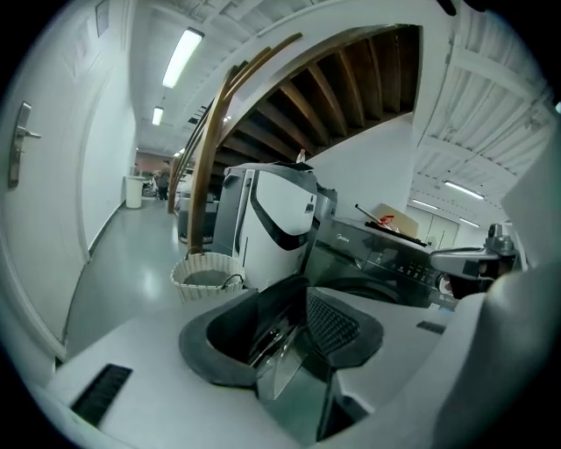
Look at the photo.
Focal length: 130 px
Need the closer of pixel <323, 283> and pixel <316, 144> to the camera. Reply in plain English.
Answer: Pixel <323, 283>.
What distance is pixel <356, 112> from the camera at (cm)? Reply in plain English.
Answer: The camera is 114.8 cm from pixel <356, 112>.
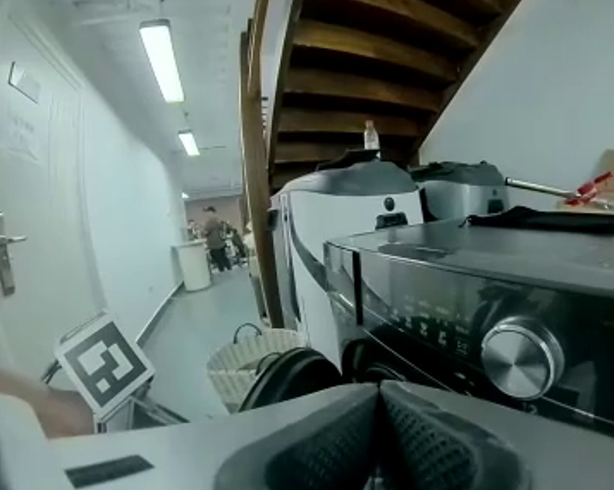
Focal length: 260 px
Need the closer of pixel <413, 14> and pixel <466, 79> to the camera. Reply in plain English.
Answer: Pixel <413, 14>.
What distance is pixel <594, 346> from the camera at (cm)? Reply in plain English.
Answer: The camera is 9.5 cm from pixel <594, 346>.
